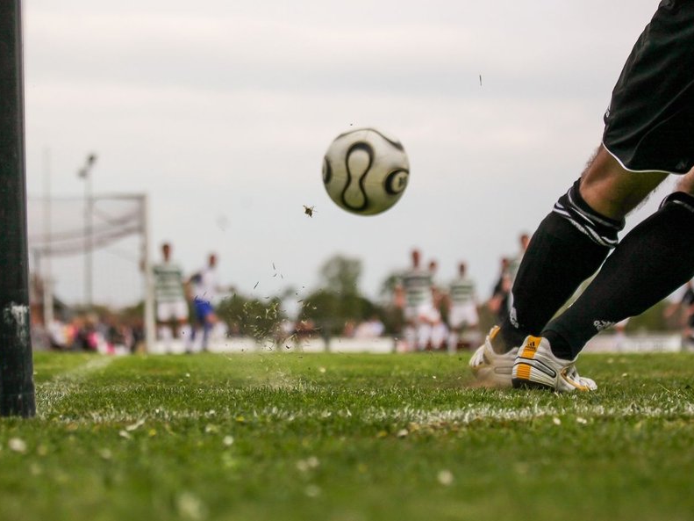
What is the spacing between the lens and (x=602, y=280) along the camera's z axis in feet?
16.5

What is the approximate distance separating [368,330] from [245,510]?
48065 millimetres

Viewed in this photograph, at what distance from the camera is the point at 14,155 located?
3.80m

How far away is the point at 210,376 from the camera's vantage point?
7.02 metres

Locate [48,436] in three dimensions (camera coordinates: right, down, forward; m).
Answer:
(-0.97, 0.57, 3.34)

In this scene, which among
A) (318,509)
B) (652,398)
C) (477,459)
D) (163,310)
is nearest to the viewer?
(318,509)

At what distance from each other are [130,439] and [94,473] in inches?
26.4

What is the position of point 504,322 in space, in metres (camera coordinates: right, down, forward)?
(0.84, 0.33, 5.52)

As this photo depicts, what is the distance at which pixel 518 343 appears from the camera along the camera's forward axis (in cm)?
535

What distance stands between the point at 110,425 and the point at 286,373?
3091 mm

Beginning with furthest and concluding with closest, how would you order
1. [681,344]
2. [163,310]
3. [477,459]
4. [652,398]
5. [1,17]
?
[681,344] → [163,310] → [652,398] → [1,17] → [477,459]

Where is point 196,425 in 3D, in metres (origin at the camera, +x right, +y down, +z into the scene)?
(-0.54, 0.59, 3.65)

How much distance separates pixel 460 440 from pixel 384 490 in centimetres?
85

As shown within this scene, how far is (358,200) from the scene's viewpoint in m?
5.93

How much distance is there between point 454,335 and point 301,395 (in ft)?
63.4

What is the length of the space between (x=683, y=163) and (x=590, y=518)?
2619 millimetres

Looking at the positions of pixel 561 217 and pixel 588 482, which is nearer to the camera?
pixel 588 482

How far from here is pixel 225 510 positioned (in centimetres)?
218

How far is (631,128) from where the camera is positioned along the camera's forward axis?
4.43 meters

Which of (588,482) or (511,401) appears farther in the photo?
(511,401)

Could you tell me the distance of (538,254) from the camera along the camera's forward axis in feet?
16.8

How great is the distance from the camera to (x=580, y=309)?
5.03 m

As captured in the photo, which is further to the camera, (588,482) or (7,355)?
(7,355)
